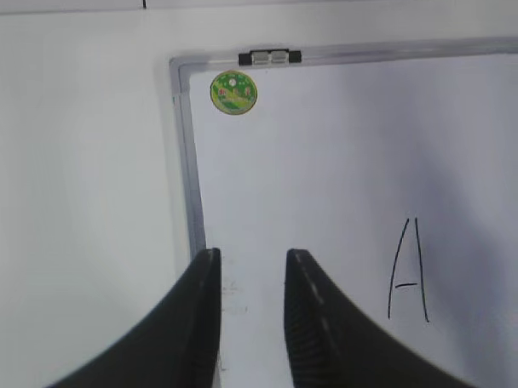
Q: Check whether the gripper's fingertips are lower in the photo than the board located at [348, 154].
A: Yes.
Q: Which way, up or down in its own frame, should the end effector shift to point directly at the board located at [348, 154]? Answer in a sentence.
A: In the tool frame, the vertical direction toward the board located at [348, 154] is down.
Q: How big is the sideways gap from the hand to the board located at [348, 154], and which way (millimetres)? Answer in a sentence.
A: The off-center distance of the board located at [348, 154] from the gripper centerline is 114 mm right.
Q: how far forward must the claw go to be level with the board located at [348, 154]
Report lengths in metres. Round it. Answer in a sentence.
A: Along the tool axis, the board located at [348, 154] sits beyond the tool tip by 0.35 m.
